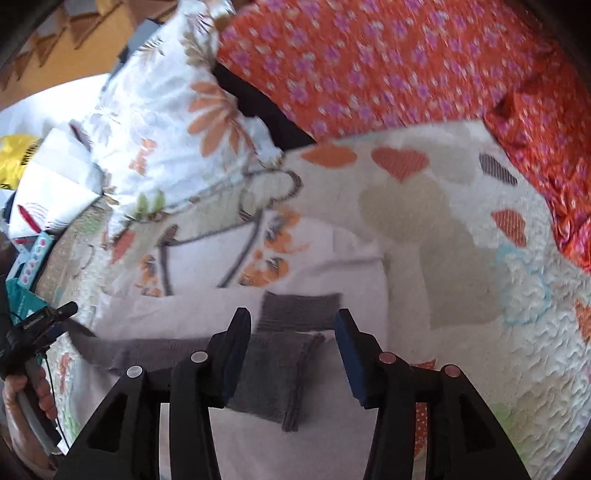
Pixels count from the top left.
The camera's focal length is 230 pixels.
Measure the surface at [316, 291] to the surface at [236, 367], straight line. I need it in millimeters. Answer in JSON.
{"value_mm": 121}

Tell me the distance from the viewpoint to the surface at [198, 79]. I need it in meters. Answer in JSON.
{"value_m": 0.269}

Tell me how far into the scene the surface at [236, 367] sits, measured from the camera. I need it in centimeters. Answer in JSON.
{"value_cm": 8.2}

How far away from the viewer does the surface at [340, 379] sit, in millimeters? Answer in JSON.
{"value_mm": 146}

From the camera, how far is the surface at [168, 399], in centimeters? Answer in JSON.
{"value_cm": 6.1}

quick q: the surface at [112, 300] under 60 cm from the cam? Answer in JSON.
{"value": true}

